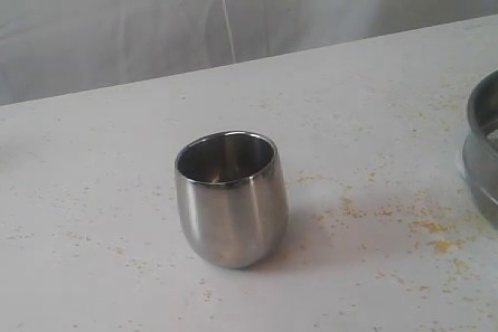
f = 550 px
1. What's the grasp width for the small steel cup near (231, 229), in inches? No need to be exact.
Approximately 3 in.
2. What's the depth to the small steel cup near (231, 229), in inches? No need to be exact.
Depth: 13 in.
